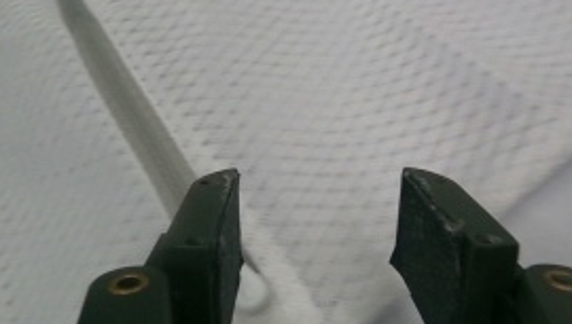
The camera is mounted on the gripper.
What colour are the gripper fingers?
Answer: The gripper fingers are black.
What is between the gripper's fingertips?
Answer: Nothing appears to be gripped.
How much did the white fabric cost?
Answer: Can't tell from the photo.
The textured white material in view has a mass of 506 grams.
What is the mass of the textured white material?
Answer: Its mass is 506 grams.
What's the depth to the surface at (492, 11), in m?
Answer: Roughly 0.182 meters
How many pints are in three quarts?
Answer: Six pints.
